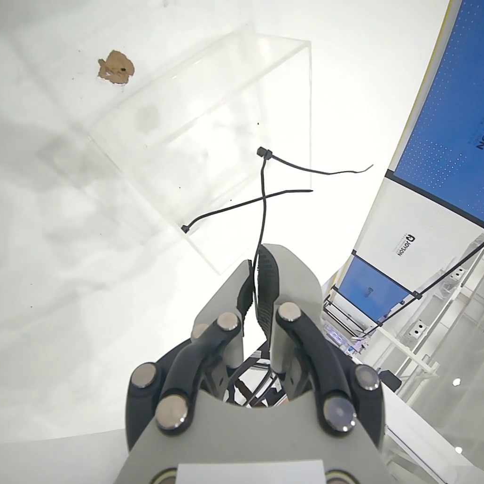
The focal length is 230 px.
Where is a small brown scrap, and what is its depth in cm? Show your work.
Position in the image: (115, 67)
Edges: (109, 81), (122, 53)
Size in pixels = sqrt((122 - 109)^2 + (81 - 53)^2) = 31 px
True size: about 1.3 cm
Distance from the camera = focal length * true size / size in pixels = 230 * 1.3 / 31 = 9.6 cm
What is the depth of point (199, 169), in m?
0.159
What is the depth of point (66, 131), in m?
0.096
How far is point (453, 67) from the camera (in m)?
1.216
